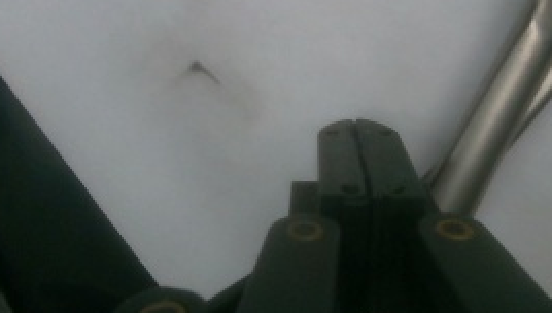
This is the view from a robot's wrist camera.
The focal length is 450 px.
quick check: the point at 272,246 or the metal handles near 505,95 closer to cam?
point at 272,246

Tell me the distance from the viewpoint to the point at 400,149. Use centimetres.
8.5

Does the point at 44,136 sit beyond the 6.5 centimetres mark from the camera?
Yep

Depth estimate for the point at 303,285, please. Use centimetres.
5.7

